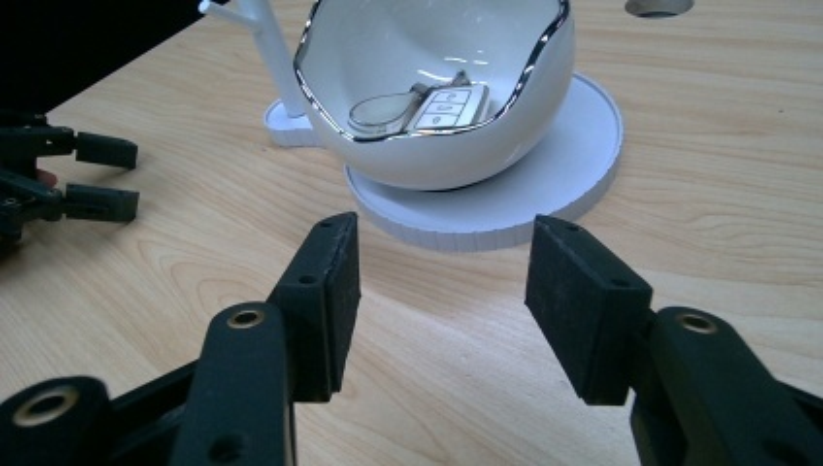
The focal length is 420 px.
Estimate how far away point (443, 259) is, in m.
0.221
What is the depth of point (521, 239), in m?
0.213
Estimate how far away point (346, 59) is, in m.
0.239
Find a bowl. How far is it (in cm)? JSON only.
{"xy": [393, 55], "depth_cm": 25.2}
